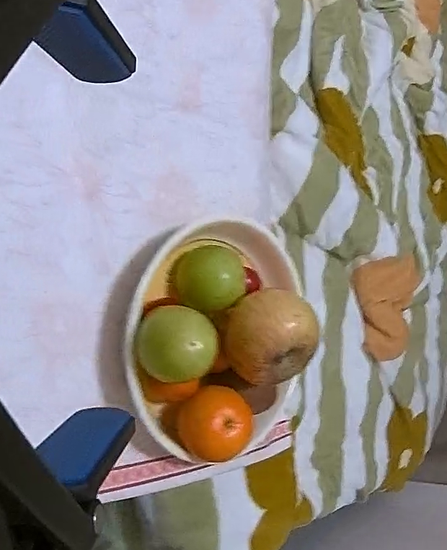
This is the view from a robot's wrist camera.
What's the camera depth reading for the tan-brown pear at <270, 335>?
about 37.6 centimetres
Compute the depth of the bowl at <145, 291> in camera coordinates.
about 35.9 centimetres
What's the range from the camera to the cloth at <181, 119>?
about 42.3 centimetres
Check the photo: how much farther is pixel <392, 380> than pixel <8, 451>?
about 97.8 centimetres
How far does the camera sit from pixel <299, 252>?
about 86.0 centimetres
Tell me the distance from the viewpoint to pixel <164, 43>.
about 40.6 centimetres
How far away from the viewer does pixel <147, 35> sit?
about 39.3 centimetres
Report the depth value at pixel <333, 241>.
about 89.0 centimetres
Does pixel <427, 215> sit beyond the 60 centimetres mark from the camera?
yes
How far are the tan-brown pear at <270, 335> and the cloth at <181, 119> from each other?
about 18.7 centimetres
